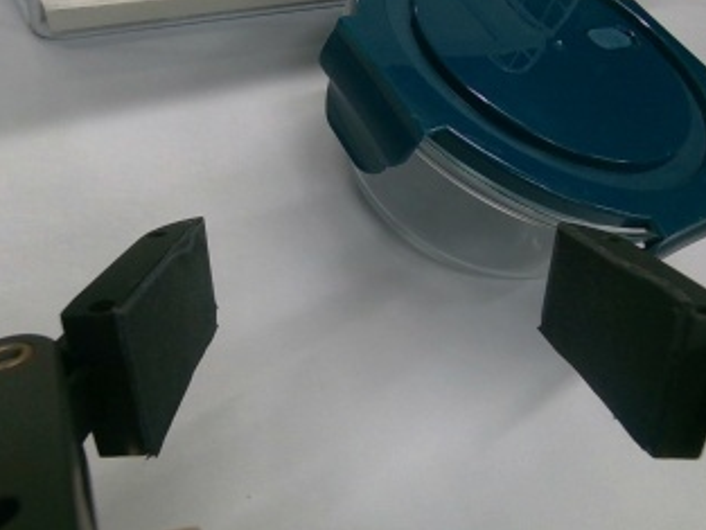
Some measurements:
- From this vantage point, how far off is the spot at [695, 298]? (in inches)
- 3.0 in.
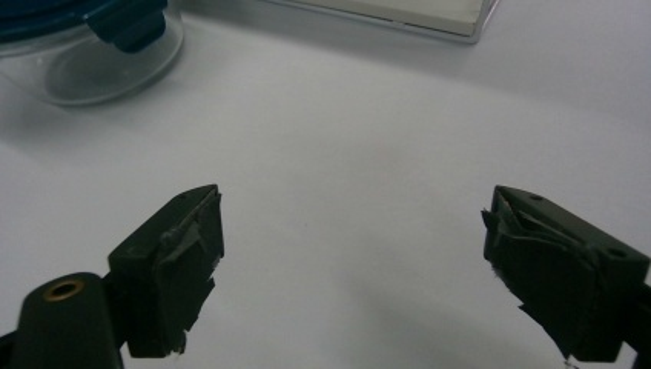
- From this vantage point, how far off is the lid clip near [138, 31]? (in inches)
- 8.0 in.
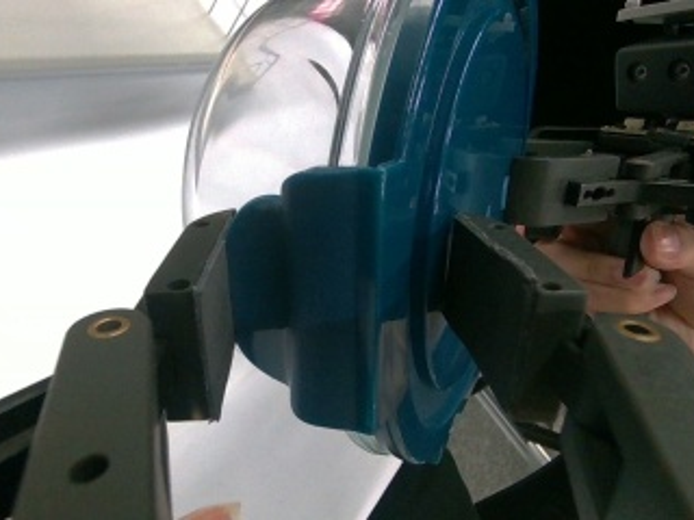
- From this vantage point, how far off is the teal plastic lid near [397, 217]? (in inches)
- 3.6 in.
